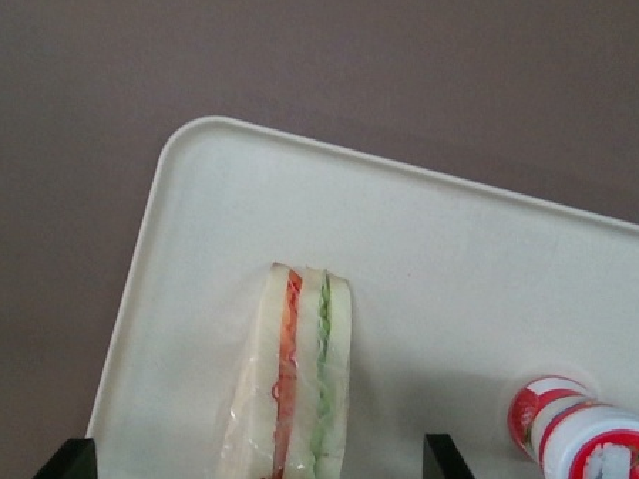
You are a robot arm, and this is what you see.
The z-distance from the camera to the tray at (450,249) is 318 millimetres.
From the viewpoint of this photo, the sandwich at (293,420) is 243 millimetres away.
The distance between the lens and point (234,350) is 321 millimetres.
